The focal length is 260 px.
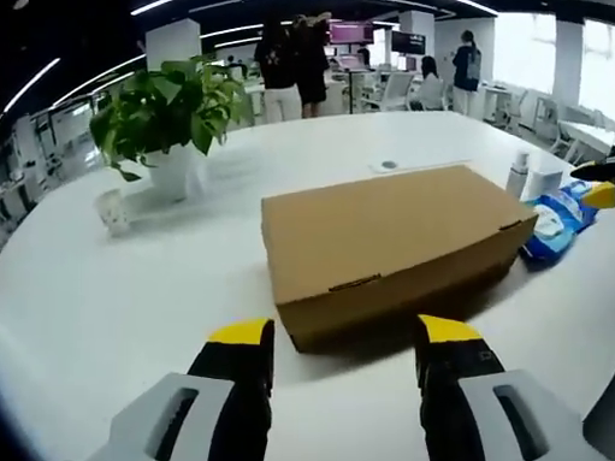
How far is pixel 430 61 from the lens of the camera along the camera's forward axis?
2.533 m

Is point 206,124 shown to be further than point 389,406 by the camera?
Yes

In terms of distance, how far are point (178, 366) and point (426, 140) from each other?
31.95 inches

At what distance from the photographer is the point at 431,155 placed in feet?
1.912

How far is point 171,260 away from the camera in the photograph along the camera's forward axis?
1.195ft

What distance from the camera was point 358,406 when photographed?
181 millimetres

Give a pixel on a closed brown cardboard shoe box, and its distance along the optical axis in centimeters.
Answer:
(384, 243), 20.7 centimeters

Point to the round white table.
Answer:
[132, 283]

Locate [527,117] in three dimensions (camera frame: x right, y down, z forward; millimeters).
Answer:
(4112, -2098, 3095)

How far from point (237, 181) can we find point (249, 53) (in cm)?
645.9

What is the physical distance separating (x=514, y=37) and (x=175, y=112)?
6.183m

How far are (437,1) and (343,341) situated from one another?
6.708 m

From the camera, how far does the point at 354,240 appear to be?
21.6 cm

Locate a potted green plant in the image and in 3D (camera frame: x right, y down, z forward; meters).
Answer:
[171,126], at (-0.256, -0.179, 0.390)

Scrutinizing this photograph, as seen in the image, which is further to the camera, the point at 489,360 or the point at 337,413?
the point at 337,413

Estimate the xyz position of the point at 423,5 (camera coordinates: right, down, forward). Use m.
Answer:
(2.494, -5.291, 3.739)

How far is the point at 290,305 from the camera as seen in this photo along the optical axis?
0.175 meters

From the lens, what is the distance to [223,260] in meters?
0.355

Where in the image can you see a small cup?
(108, 211)

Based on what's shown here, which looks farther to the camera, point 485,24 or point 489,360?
point 485,24

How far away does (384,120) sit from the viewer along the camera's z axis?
907mm
